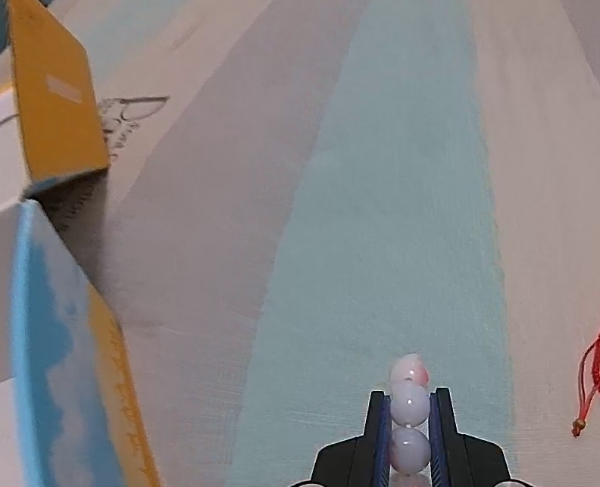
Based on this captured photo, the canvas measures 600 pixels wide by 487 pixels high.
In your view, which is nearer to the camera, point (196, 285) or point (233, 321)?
point (233, 321)

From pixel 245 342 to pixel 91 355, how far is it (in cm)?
9.2

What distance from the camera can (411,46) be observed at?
497 millimetres

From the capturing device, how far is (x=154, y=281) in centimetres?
30.8

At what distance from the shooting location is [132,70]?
0.545 meters

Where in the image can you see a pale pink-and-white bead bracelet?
[409,407]

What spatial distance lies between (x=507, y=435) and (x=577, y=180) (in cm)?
23.1

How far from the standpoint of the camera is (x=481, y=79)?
441 mm

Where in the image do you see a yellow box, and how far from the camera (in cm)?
(51,96), 25.5 cm

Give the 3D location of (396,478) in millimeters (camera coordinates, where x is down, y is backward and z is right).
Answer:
(59, -105, 23)

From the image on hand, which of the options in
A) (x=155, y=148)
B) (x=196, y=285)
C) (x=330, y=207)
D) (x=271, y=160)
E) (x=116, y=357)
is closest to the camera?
(x=116, y=357)

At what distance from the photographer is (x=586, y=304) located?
0.250 metres

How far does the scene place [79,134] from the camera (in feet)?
1.041

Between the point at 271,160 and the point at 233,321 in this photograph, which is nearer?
the point at 233,321

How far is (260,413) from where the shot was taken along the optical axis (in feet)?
0.779

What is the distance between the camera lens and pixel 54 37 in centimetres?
26.9

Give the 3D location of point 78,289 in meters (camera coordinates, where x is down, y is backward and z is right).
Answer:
(0.021, -0.229, -0.120)

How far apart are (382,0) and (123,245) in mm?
492

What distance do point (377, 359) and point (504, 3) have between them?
23.25 inches
